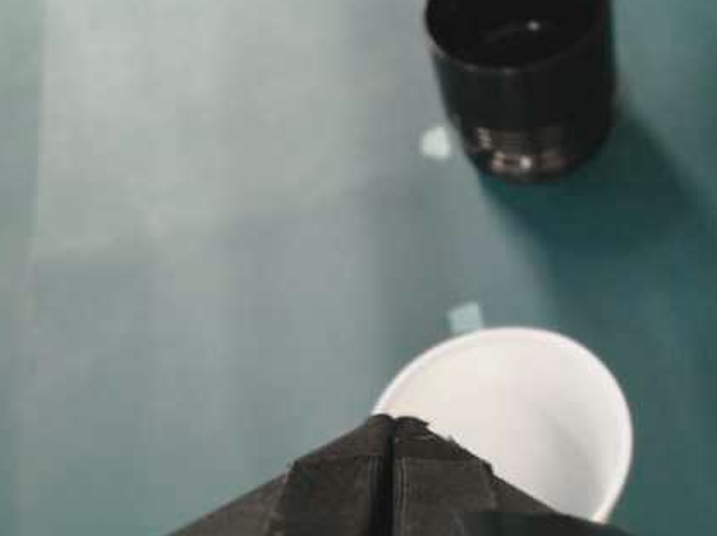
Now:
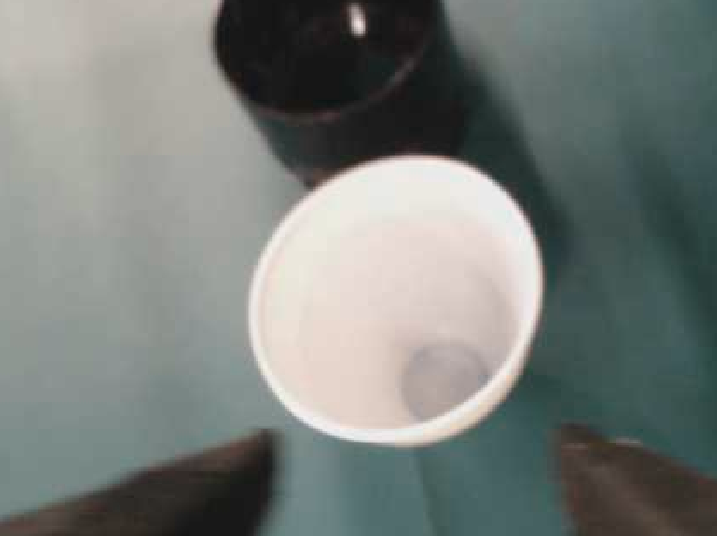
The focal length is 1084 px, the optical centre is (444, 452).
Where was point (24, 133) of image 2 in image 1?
[160, 284]
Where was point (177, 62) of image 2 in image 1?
[305, 236]
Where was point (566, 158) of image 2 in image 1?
[652, 349]
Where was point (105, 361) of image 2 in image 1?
[208, 492]
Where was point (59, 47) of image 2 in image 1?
[201, 214]
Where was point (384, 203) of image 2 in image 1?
[488, 369]
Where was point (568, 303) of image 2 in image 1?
[645, 478]
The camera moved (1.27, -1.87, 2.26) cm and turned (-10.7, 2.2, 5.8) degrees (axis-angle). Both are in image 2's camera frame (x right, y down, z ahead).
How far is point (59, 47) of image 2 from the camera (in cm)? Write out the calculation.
In image 1: (201, 214)
Lens distortion: too large to triangulate
Depth by eye ~ 42.1 cm
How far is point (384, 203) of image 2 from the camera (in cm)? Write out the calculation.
In image 1: (488, 369)
Lens distortion: small
With the camera's turn undone = (488, 369) rotated by (10.7, -2.2, -5.8) degrees = (428, 158)
Disparity in y = 158 - 203 = -45 px
Pixels from centre = 158 - 452 = -294 px
Depth = (focal length * move down - pixels from centre * move ahead) / disparity = (1084 * (-1.87) - (-294) * 2.26) / (-45) = (-2027.08 - (-664.44)) / (-45) = -1362.64 / (-45) = 30.3 cm
